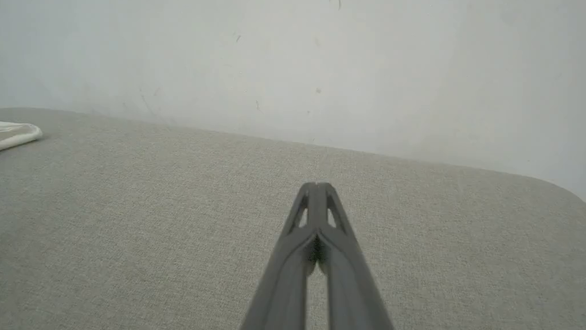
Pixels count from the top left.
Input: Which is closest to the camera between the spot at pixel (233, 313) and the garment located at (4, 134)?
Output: The spot at pixel (233, 313).
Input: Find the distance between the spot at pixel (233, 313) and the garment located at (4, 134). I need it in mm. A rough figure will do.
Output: Around 431 mm.
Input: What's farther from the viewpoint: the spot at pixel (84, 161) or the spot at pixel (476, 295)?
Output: The spot at pixel (84, 161).
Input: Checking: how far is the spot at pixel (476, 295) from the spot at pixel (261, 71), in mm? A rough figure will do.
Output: Around 476 mm.
